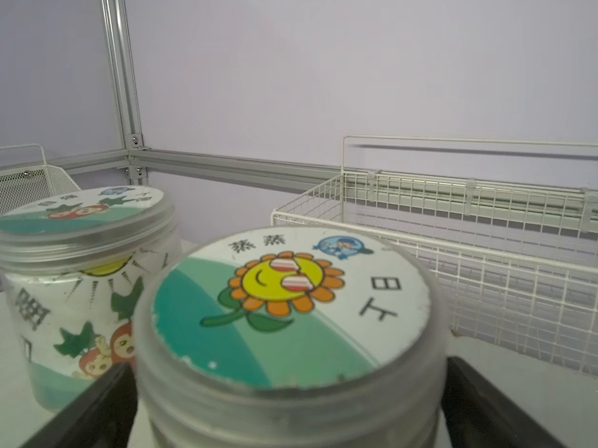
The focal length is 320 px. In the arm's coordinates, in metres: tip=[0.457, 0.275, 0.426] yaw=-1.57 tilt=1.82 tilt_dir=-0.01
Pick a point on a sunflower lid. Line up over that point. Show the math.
Sunflower lid: at (287, 306)
Where the gripper would land: (286, 376)
Offset right in the picture: about 0.001 m
Offset up in the picture: about -0.008 m, ignoring height (the point only appears above the landing spot because of the viewpoint)
Picture right, in the arm's axes = (cos(yaw), sin(yaw)) = (cos(-1.57), sin(-1.57)) = (0.001, -1.000)
Picture up, in the arm's axes = (-sin(yaw), cos(yaw)) = (1.000, 0.001)
Move = offset right * picture right + offset up * picture up = 0.001 * (0.001, -1.000) + (-0.008) * (1.000, 0.001) = (-0.008, -0.001) m
Goal = tip + move = (0.457, 0.275) + (-0.008, -0.001) = (0.449, 0.274) m
Length of the move = sqrt((-0.008)^2 + (-0.001)^2) = 0.008 m
Lined up to begin with (within 0.02 m)? 0.008 < 0.02, so yes
